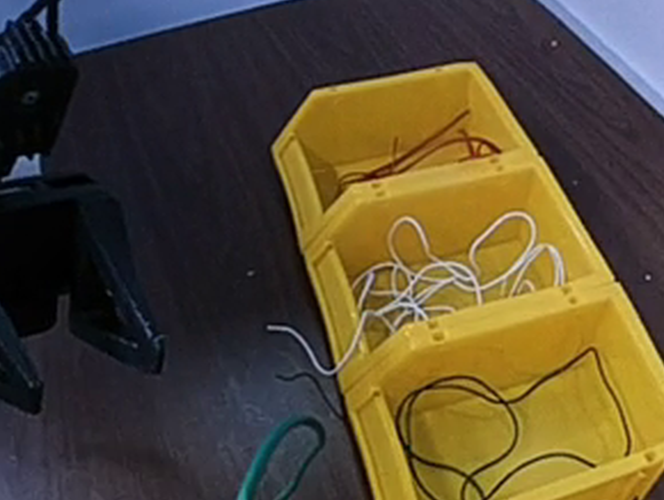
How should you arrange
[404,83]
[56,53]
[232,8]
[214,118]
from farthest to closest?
1. [232,8]
2. [214,118]
3. [404,83]
4. [56,53]

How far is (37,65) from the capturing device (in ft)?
0.825

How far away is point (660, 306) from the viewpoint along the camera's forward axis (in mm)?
552

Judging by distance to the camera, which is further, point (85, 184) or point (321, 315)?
point (321, 315)

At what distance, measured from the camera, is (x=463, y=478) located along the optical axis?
47.2 cm

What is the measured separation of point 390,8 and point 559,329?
479mm

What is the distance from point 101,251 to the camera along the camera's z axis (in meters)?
0.300

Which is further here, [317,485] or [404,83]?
[404,83]

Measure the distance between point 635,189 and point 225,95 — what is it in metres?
0.391

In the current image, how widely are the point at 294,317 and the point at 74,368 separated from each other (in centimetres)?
16.2

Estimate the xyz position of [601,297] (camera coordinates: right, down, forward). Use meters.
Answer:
(0.167, 0.032, 0.465)

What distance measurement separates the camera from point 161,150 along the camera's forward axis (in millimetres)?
686

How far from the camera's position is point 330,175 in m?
0.648

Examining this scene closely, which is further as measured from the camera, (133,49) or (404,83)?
(133,49)

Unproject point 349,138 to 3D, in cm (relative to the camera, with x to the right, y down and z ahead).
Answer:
(1.4, -9.2, 64.1)

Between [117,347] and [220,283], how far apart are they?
0.914ft

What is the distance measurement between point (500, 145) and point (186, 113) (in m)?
0.303

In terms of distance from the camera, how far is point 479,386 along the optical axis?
49.7 centimetres

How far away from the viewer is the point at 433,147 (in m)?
0.663

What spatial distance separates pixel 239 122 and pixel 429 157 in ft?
0.589

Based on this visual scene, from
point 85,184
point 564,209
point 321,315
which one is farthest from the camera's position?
point 321,315

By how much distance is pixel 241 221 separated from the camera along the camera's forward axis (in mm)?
625

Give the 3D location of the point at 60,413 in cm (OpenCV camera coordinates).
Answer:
(-18.3, 11.7, 50.8)
